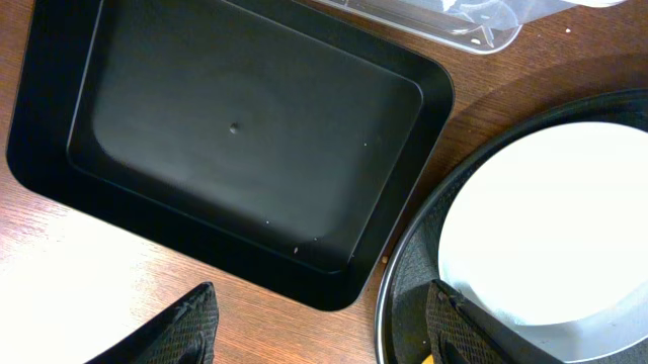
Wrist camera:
by how far is the black tray @ column 228, row 122 above or below the gripper axis in the wrist cam image
Answer in centimetres. Answer: 0.2 cm up.
What's the lateral misalignment of the black tray @ column 228, row 122 relative to the jaws in centimetres? Answer: 7.5 cm to the left.
distance camera the black tray @ column 228, row 122
Answer in centimetres. Answer: Roughly 25.5 cm.
